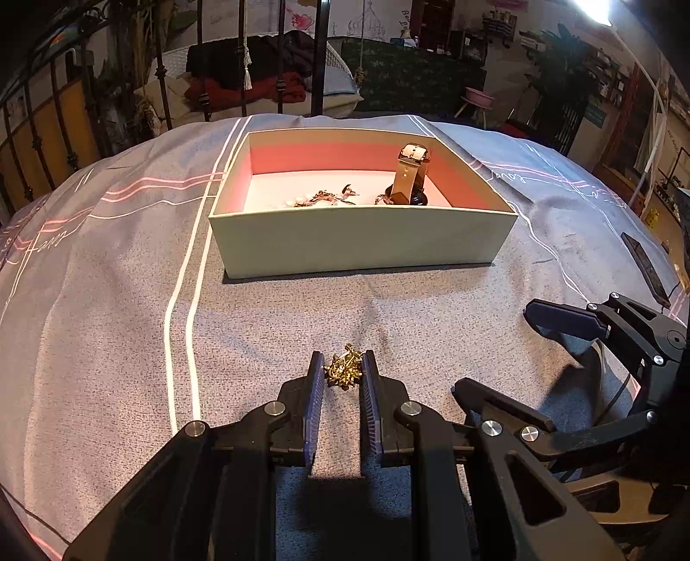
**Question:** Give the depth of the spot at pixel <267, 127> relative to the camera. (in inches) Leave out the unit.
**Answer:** 12.6

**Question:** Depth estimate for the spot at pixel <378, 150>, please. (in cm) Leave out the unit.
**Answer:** 24.5

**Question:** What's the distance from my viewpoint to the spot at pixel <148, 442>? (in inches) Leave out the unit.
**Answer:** 3.3

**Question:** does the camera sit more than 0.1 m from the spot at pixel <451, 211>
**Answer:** yes

